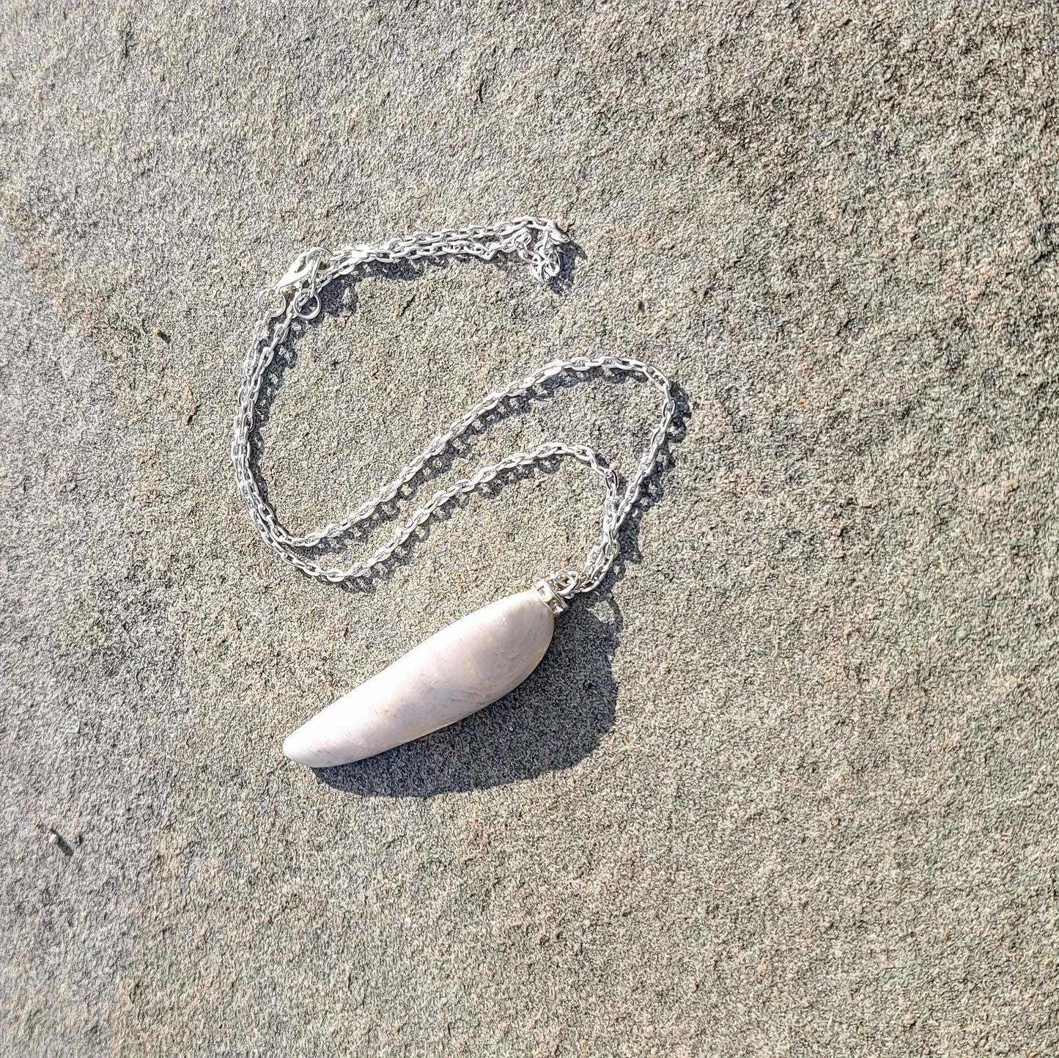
**Actual length of the white stone pendant seen at column 433, row 682, please.**
2.7 inches

**Width of the necklace seen at column 490, row 628 please.**
3.4 inches

**Check whether the width of the white stone pendant seen at column 433, row 682 is under 0.3 inches. Yes or no?**
No

**How far off is the white stone pendant seen at column 433, row 682 from whoever took this picture?**
10.9 inches

**Kindly provide the distance between the white stone pendant seen at column 433, row 682 and the necklace seen at column 490, row 628.**
0.7 inches

